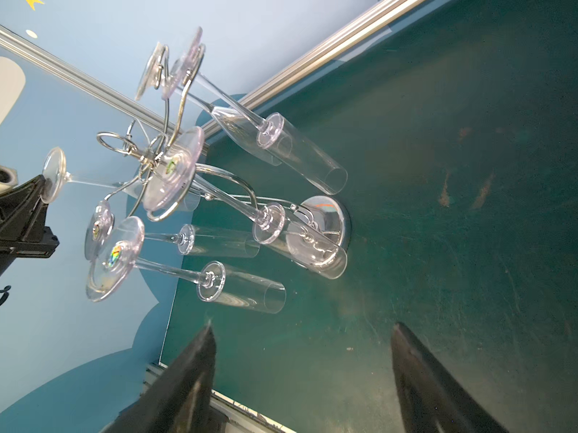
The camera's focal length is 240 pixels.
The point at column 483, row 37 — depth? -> 0.368 m.
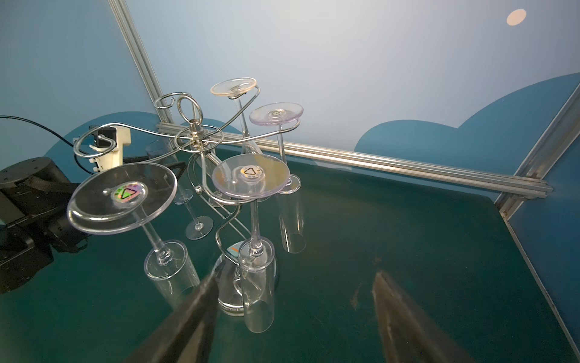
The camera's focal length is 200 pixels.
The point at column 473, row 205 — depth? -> 0.551 m.
